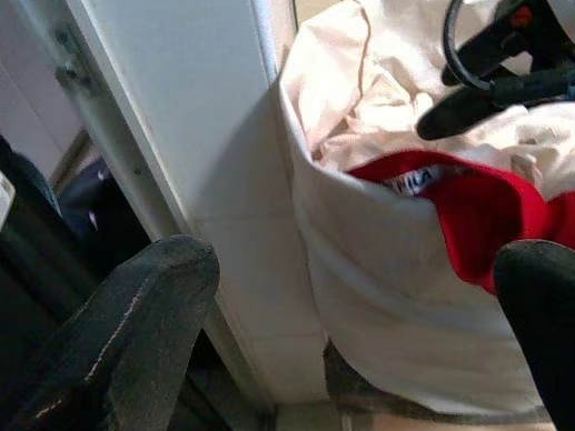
depth difference (point [12, 207] farther than point [85, 339]) - 28 cm
depth difference (point [105, 74] farther than point [505, 2]) - 10 cm
depth difference (point [38, 257] farther than point [564, 51]) - 9 cm
depth at point [295, 98] - 38 cm
point [38, 257] to point [105, 74] dist - 16 cm
Distance (point [505, 2], point [12, 207]) - 37 cm
